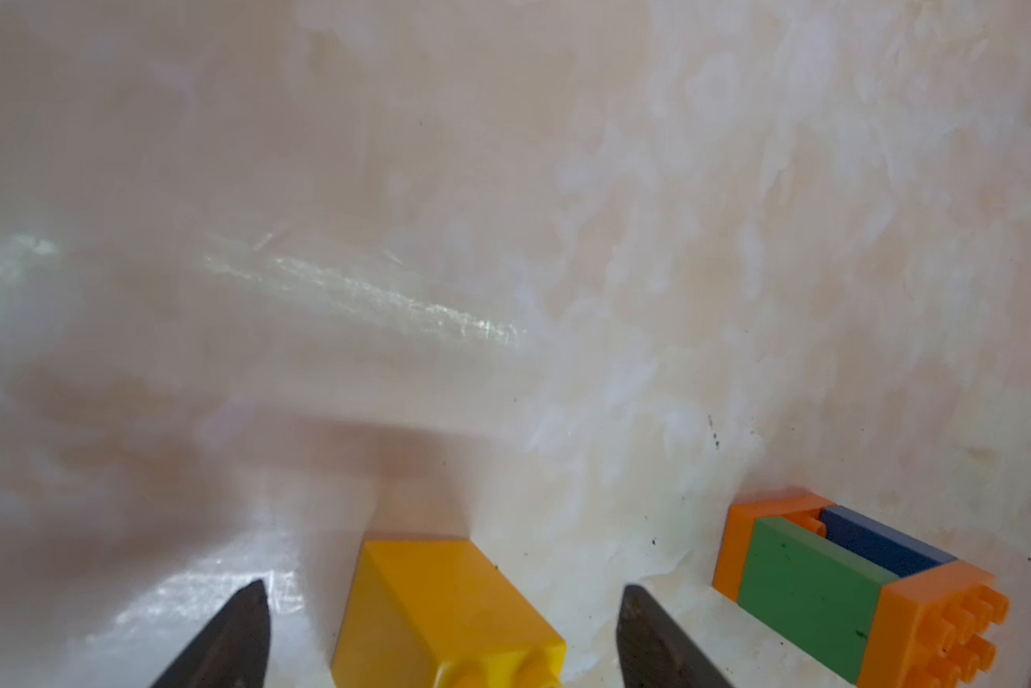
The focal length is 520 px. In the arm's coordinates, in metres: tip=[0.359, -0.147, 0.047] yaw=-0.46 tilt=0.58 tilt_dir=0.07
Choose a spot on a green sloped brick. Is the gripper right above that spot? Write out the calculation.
Green sloped brick: pixel (809, 591)
Going straight down, the gripper lands at: (372, 513)
Offset right in the picture ≈ 0.141 m
Offset up in the picture ≈ -0.052 m
Picture right, in the arm's axes = (cos(yaw), sin(yaw)) = (cos(-0.46), sin(-0.46)) = (0.896, -0.444)
Picture up, in the arm's axes = (-sin(yaw), cos(yaw)) = (0.444, 0.896)
Move = offset right · picture right + offset up · picture up = 0.141 · (0.896, -0.444) + (-0.052) · (0.444, 0.896) = (0.103, -0.109) m
New position = tip + move = (0.359, -0.147) + (0.103, -0.109) = (0.462, -0.256) m
Distance to move = √(0.103² + (-0.109)²) = 0.150 m
Lined up (within 0.02 m)? 0.150 ≥ 0.02, so no
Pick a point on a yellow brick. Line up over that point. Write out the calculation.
Yellow brick: pixel (450, 654)
Going straight down, the gripper lands at: (372, 513)
Offset right in the picture ≈ 0.002 m
Offset up in the picture ≈ -0.010 m
Picture right, in the arm's axes = (cos(yaw), sin(yaw)) = (cos(-0.46), sin(-0.46)) = (0.896, -0.444)
Picture up, in the arm's axes = (-sin(yaw), cos(yaw)) = (0.444, 0.896)
Move = offset right · picture right + offset up · picture up = 0.002 · (0.896, -0.444) + (-0.010) · (0.444, 0.896) = (-0.003, -0.010) m
New position = tip + move = (0.359, -0.147) + (-0.003, -0.010) = (0.356, -0.157) m
Distance to move = √((-0.003)² + (-0.010)²) = 0.010 m
Lined up to begin with (within 0.02 m)? 0.010 < 0.02, so yes
